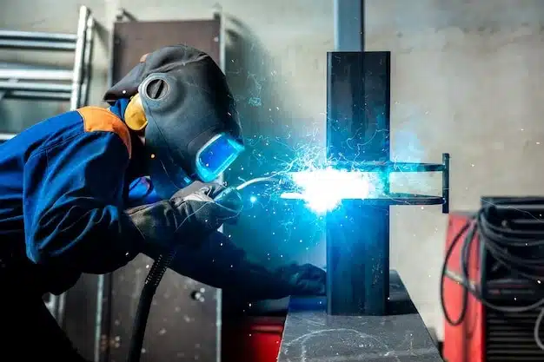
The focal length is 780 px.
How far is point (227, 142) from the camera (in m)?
1.89
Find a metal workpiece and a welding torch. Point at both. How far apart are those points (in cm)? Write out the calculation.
Metal workpiece: pixel (368, 155), depth ≈ 181.8 cm
Welding torch: pixel (255, 181), depth ≈ 186.3 cm
Offset across the image ≈ 26.9 cm
Depth offset = 186.3 − 181.8 = 4.5 cm
Distance = √(offset across the image² + depth offset²) = √(26.9² + 4.5²) = 27.3 cm
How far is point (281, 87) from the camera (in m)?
2.17
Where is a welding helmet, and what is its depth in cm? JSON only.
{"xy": [183, 116], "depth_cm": 180.0}
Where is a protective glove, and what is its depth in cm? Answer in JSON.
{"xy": [185, 215], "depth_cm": 174.0}
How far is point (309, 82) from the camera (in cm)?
216.0
